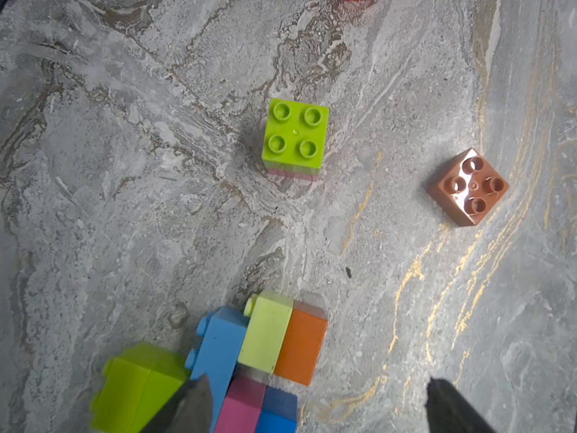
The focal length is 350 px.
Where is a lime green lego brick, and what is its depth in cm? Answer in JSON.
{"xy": [269, 306], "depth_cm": 17.6}
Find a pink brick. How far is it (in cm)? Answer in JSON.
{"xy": [245, 394], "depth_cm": 18.0}
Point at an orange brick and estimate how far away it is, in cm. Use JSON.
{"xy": [307, 323], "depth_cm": 17.6}
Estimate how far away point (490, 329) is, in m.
0.21
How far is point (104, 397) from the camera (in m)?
0.17
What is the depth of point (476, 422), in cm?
7.7
